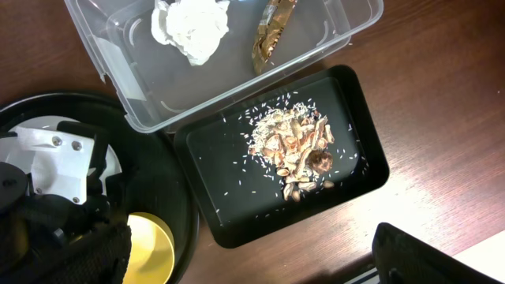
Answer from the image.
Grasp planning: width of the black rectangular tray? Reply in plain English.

My estimate is 194 mm.

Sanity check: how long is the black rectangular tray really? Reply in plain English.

close to 276 mm

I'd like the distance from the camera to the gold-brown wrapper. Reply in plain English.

Roughly 353 mm from the viewpoint.

